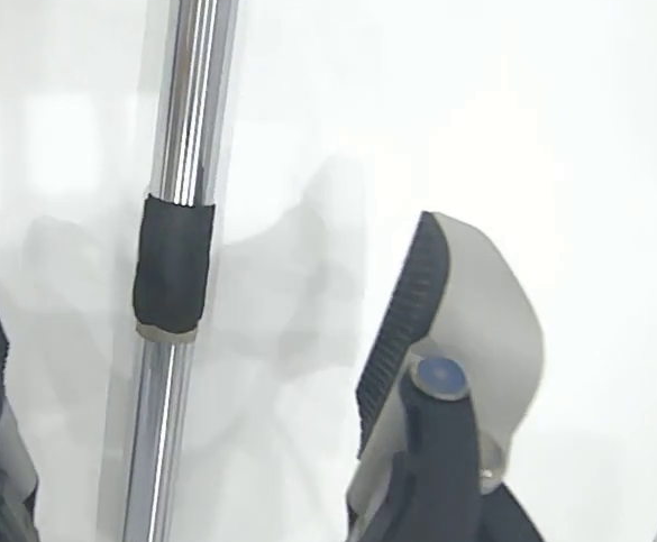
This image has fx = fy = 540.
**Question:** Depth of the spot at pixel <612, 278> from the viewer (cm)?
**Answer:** It's about 18.5 cm away.

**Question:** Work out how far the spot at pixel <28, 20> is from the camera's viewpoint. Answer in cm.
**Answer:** Somewhere near 12.1 cm.

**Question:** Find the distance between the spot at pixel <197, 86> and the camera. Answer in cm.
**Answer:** It's about 12.6 cm away.

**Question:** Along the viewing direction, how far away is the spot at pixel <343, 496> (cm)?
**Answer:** Roughly 18.7 cm from the viewpoint.

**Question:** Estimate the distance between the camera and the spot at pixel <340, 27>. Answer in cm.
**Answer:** Approximately 14.1 cm.

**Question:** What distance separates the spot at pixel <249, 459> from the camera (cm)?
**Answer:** Roughly 17.5 cm.

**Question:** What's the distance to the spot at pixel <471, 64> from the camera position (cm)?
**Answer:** 15.3 cm.

